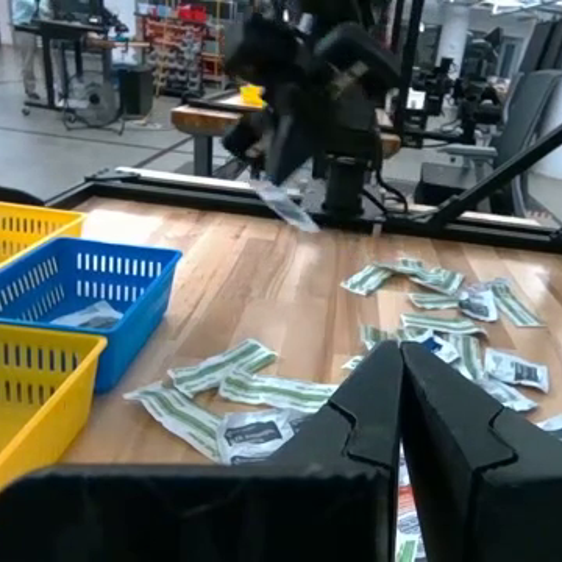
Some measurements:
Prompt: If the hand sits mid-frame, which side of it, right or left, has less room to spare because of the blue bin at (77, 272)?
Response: Left

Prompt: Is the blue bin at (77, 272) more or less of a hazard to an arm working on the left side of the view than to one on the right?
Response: More

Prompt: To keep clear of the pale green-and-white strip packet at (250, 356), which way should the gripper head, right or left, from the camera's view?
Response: Right

